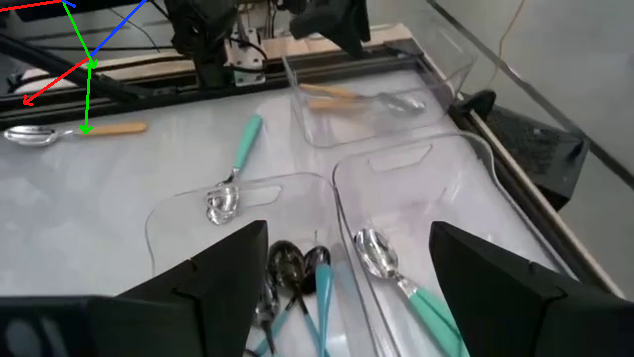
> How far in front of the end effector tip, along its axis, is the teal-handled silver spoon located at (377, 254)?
Only counting the approach direction, the teal-handled silver spoon located at (377, 254) is forward of the fingertip plane by 20.9 centimetres.
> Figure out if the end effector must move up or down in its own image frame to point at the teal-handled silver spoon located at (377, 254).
In image space, the end effector points at the teal-handled silver spoon located at (377, 254) after moving down.
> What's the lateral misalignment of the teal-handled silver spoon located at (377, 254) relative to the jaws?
To be in line with the teal-handled silver spoon located at (377, 254), the fingertips should slide 5.3 centimetres right.
